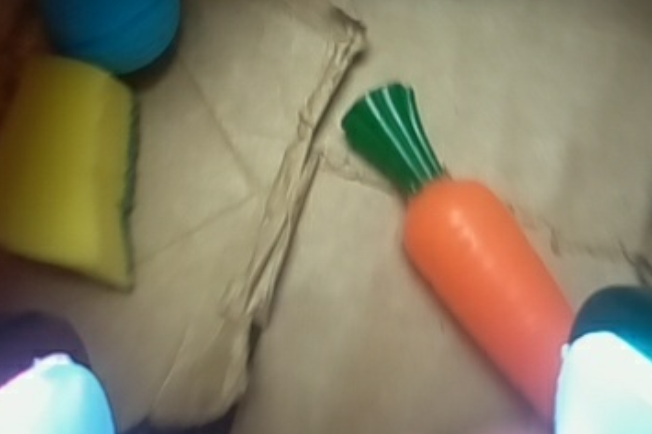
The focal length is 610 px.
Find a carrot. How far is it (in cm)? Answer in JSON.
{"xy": [467, 247], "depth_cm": 16.2}
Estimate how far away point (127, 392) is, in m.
0.176
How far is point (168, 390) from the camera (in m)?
0.156
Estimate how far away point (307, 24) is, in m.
0.195
